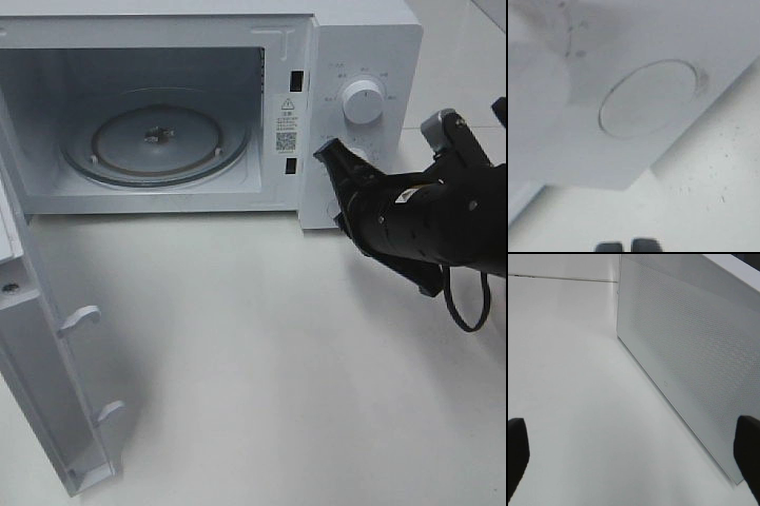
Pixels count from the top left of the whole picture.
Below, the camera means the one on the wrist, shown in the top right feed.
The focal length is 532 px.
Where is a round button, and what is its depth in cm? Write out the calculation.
Position in the image: (647, 98)
Edge pixels: (602, 129), (694, 70)
Apparent size = sqrt((694 - 602)**2 + (129 - 70)**2) = 109 px
Actual size ~ 3.2 cm
Distance from the camera = focal length * actual size / apparent size = 532 * 3.2 / 109 = 15.6 cm
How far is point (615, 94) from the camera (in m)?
0.149
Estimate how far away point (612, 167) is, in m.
0.181
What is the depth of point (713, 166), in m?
0.201
